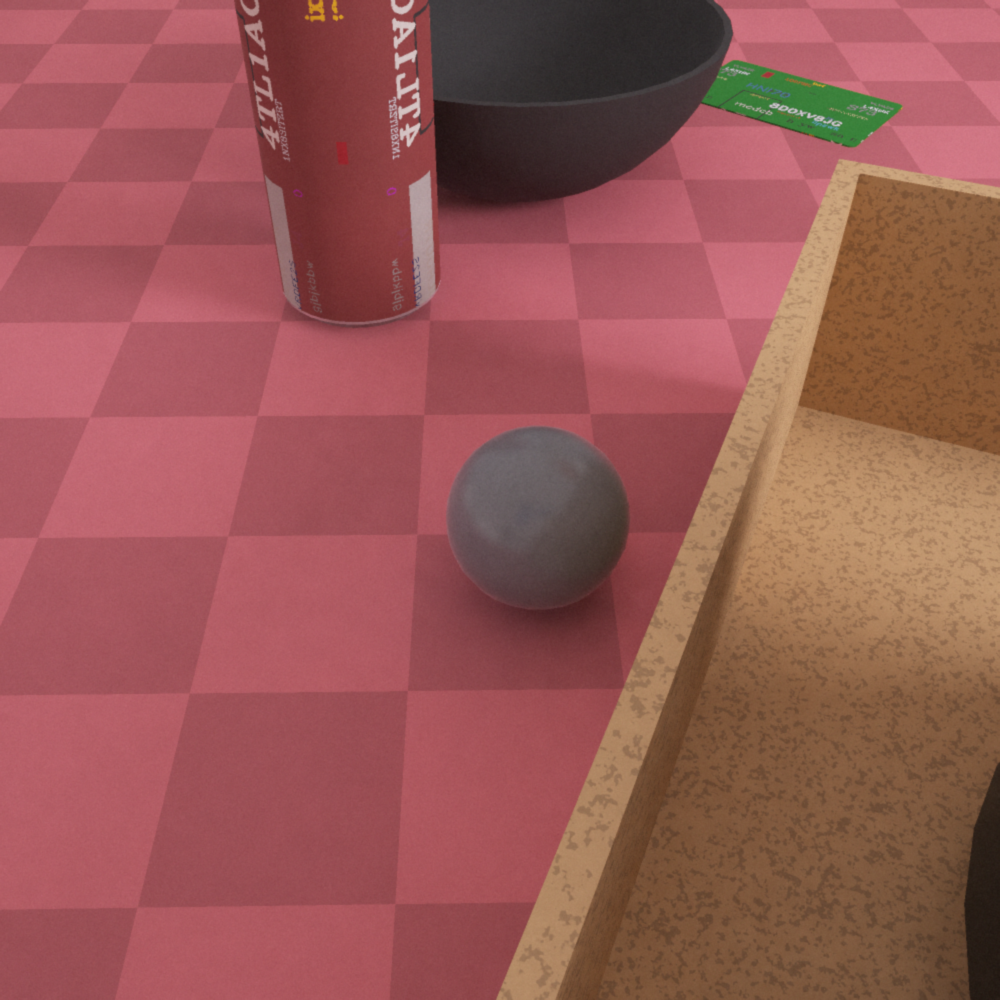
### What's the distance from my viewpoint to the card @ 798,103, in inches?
17.9

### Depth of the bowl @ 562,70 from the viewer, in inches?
17.3

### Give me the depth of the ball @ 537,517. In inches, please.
8.5

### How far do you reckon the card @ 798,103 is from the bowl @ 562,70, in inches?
4.2

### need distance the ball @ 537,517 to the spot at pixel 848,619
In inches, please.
3.2

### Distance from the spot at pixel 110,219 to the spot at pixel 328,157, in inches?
5.4

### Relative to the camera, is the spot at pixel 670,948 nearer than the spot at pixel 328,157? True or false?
True.

